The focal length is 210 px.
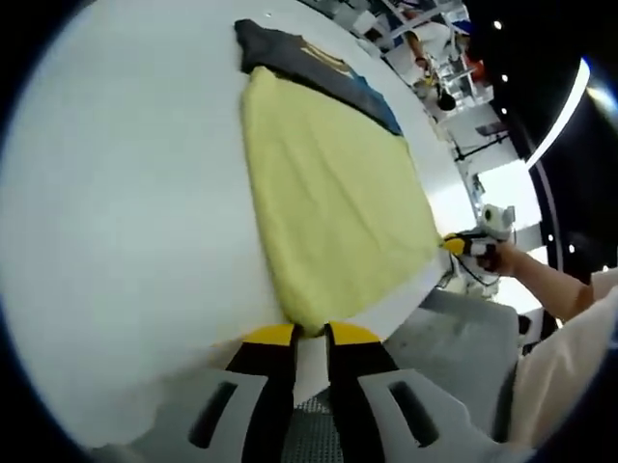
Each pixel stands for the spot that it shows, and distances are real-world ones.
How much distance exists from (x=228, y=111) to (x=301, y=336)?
0.559 ft

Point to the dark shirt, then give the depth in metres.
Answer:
[309, 63], 0.221 metres

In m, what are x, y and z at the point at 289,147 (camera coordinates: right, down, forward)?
(-0.019, -0.069, 0.158)

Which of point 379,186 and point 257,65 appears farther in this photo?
point 379,186

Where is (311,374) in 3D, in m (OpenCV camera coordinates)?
(-0.001, 0.102, 0.119)

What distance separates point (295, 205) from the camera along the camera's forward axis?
145mm

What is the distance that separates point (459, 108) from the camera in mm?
3100

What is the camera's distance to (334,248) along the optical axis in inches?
6.28

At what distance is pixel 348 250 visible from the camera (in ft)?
0.56

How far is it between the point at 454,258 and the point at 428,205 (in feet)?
0.59

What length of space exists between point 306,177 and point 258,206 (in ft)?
0.17

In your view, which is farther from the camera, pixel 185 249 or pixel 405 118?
pixel 405 118

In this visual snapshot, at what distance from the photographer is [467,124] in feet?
10.97

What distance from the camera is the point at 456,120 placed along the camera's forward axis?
11.491 feet

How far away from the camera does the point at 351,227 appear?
0.593 feet

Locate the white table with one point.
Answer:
(116, 241)

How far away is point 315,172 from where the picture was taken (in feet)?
0.56

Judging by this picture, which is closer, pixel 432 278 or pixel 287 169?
pixel 287 169

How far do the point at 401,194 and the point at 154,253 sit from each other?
0.976 feet
